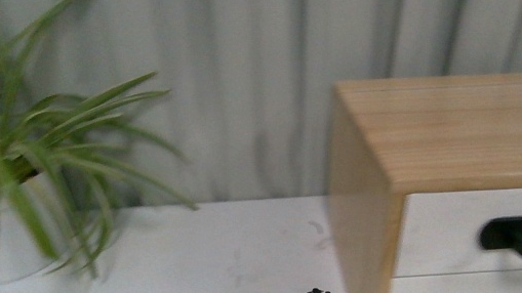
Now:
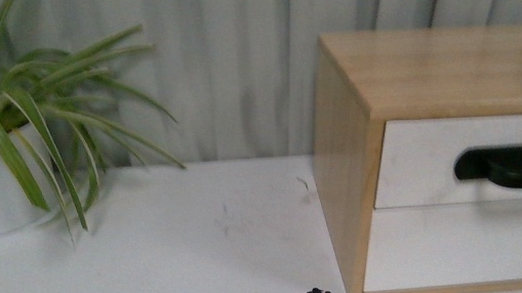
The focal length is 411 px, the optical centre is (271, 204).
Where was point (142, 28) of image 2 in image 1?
[156, 74]
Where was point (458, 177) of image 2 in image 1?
[482, 247]
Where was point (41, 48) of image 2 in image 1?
[56, 93]
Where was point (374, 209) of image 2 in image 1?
[395, 277]
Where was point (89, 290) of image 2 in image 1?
out of view
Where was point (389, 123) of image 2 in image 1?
[410, 196]
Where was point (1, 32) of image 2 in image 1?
[18, 79]
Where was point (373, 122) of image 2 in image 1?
[394, 195]
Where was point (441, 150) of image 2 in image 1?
[464, 220]
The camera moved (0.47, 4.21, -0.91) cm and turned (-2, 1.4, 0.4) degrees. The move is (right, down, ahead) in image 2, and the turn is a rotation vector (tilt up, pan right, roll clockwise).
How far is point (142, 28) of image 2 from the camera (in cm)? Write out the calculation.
Match in image 1: (156, 74)
Lens distortion: small
Without the rotation = (156, 74) rotated by (2, -1.4, -0.4) degrees = (143, 58)
Shift in y = 58 - 28 = 30 px
Pixels from centre = 58 - 204 = -146 px
Depth = (focal length · move down - pixels from centre · move ahead) / shift = (411 · 4.21 - (-146) · (-0.91)) / 30 = (1730.31 - 132.86) / 30 = 1597.45 / 30 = 53.2 cm
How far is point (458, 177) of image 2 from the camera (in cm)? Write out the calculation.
Match in image 1: (482, 247)
Lens distortion: small
Without the rotation = (482, 247) rotated by (2, -1.4, -0.4) degrees = (469, 231)
Shift in y = 231 - 177 = 54 px
Pixels from centre = 231 - 204 = 27 px
Depth = (focal length · move down - pixels from centre · move ahead) / shift = (411 · 4.21 - 27 · (-0.91)) / 54 = (1730.31 - (-24.57)) / 54 = 1754.88 / 54 = 32.5 cm
